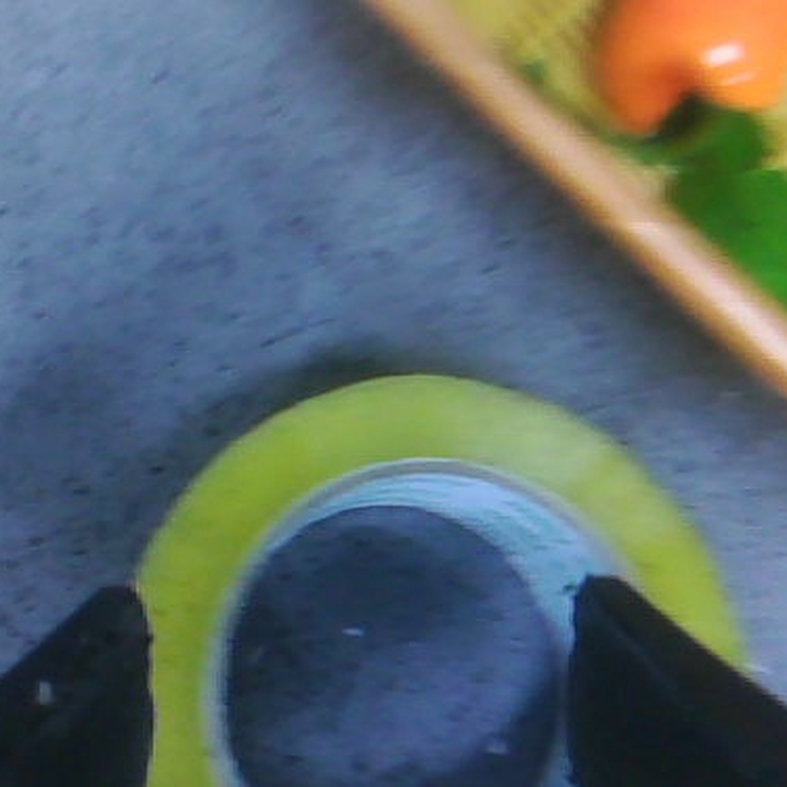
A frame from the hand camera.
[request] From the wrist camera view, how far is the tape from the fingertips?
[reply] 7.2 centimeters.
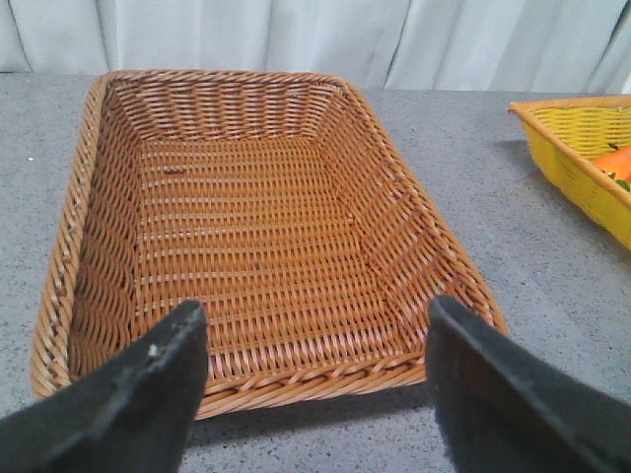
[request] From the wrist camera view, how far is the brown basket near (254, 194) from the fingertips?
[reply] 30.7 centimeters.
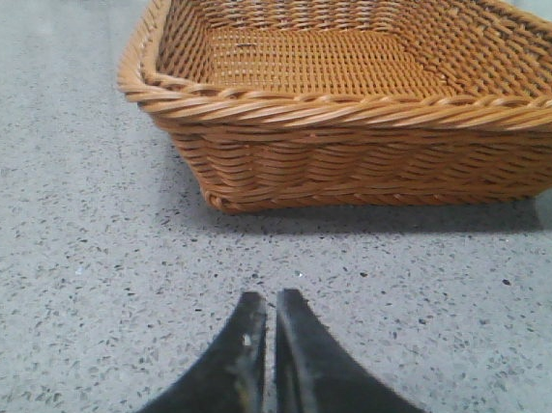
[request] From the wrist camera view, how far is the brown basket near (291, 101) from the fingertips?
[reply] 9.0 centimeters.
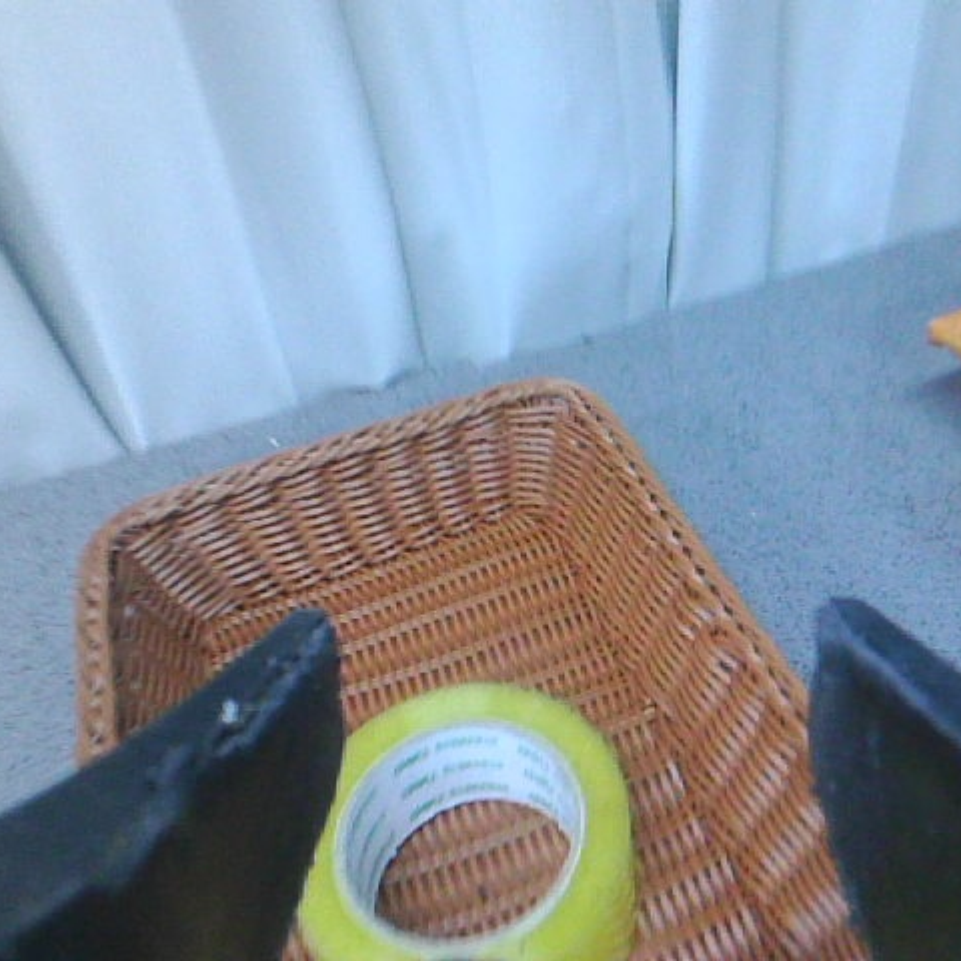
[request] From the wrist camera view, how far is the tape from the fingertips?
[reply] 24.7 centimeters.
